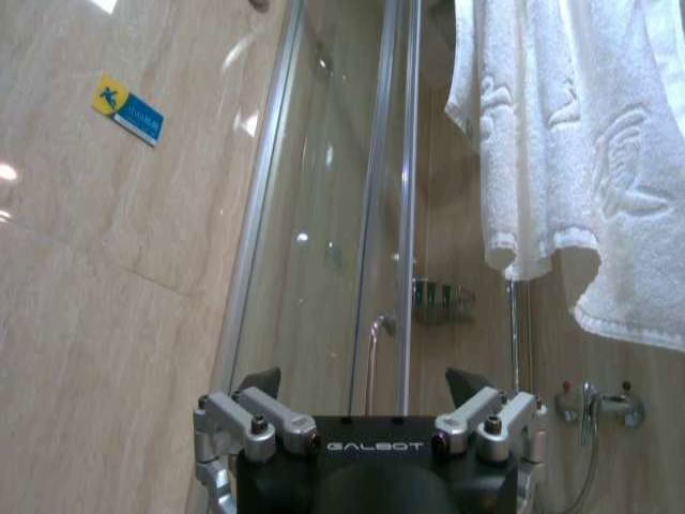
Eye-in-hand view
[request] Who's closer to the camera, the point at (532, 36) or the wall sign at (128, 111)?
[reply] That's the point at (532, 36).
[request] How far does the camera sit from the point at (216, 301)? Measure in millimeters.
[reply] Roughly 793 millimeters.
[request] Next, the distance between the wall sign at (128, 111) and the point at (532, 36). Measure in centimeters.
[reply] About 74.2 centimeters.
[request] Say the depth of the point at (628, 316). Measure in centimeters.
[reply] Looks like 40.5 centimeters.
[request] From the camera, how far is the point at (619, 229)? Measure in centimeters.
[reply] The camera is 42.5 centimeters from the point at (619, 229).
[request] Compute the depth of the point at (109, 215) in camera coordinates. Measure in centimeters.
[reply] About 66.1 centimeters from the camera.
